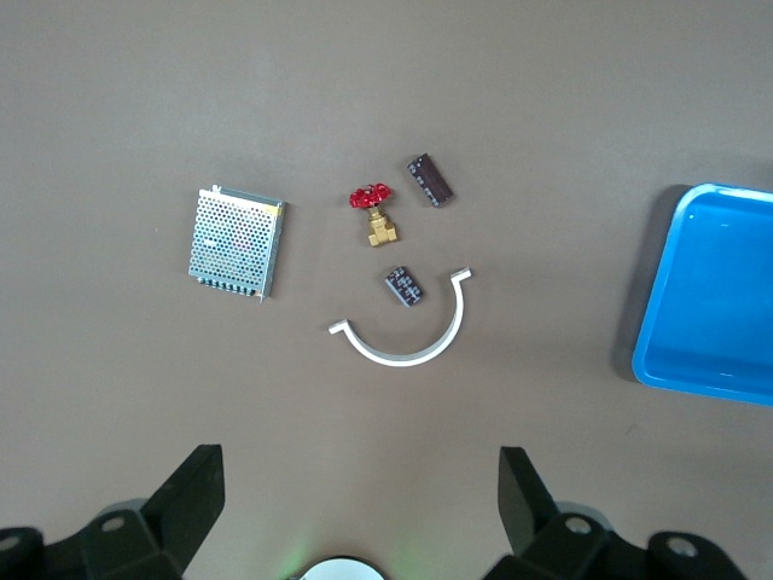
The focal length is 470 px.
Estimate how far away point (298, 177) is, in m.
0.599
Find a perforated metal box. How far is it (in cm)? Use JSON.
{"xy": [237, 230], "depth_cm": 58.7}
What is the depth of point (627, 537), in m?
0.691
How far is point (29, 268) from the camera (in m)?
0.638
